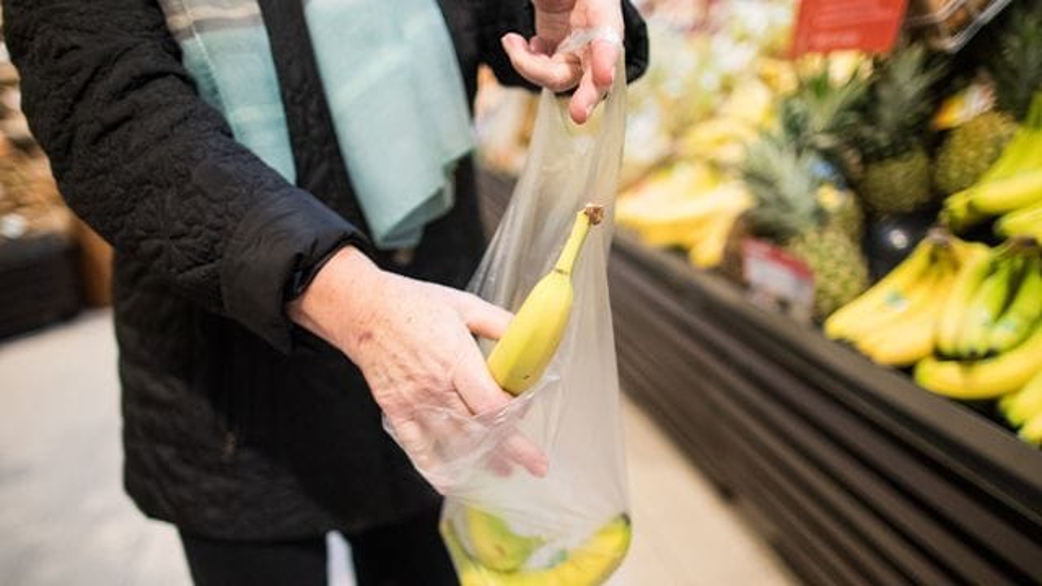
1. What's the overall length of the banana stem seen at <578, 236>? (Unit: mm) Just the number.
51
2. Tell me the width of the yellow banana seen at <541, 316> in the real world. (Unit: mm) Just the number.
30
3. Check the length of the price tag seen at <779, 280>. (Unit: mm) Just the number.
156
4. Of the pineapple seen at <803, 220> and the banana stem seen at <578, 236>, which lies nearer to the camera?
banana stem
